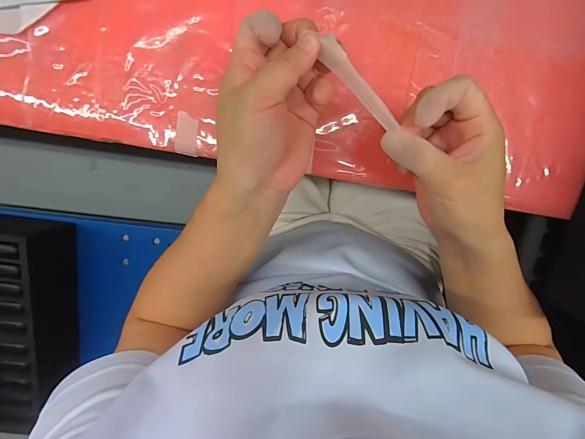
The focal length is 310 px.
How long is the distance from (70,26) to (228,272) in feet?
0.819

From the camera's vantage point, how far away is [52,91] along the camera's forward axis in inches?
11.20

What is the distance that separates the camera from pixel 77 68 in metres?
0.279

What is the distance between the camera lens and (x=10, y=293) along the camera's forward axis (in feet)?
2.502

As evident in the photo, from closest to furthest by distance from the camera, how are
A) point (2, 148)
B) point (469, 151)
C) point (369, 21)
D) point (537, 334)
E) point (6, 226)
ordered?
point (469, 151) → point (369, 21) → point (537, 334) → point (6, 226) → point (2, 148)

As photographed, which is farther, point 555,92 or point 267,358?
point 555,92

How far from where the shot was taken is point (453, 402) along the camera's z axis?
6.92 inches

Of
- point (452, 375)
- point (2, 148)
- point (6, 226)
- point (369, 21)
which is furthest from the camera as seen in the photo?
point (2, 148)

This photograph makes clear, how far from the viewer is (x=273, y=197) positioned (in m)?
0.229

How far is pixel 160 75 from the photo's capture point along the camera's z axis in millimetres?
280

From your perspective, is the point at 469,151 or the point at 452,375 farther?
the point at 469,151

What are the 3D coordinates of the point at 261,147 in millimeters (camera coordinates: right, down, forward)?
(-19, -45, 198)

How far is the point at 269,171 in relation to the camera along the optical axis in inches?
8.26

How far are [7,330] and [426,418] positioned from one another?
1.006 meters

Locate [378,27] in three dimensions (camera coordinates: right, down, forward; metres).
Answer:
(0.074, -0.164, 0.268)

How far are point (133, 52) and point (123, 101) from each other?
1.66 inches

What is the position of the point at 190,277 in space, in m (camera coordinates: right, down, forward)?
(-0.088, 0.051, 0.273)

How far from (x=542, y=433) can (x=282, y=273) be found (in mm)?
243

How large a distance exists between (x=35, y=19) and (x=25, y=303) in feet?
2.431

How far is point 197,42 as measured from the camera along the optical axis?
27.4cm

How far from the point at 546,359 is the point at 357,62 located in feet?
1.037

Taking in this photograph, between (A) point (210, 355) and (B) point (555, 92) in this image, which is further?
(B) point (555, 92)

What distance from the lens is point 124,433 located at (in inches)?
6.66
